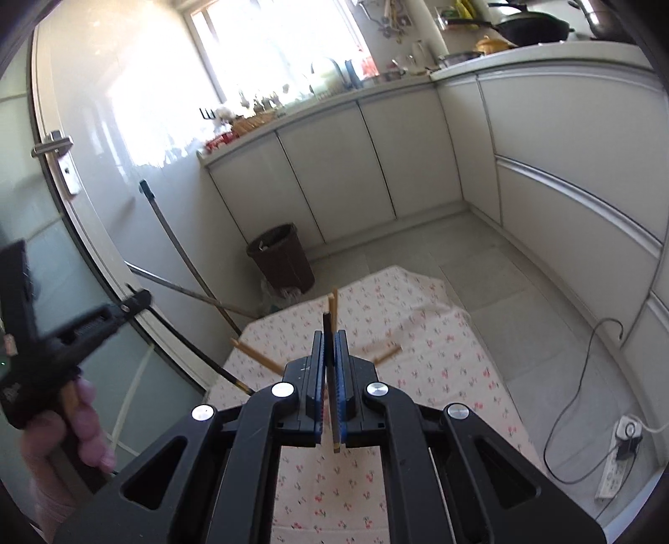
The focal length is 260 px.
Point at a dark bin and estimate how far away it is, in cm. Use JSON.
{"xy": [277, 252], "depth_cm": 109.1}
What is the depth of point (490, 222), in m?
1.057
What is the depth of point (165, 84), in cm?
82.1
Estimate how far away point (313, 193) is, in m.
1.228
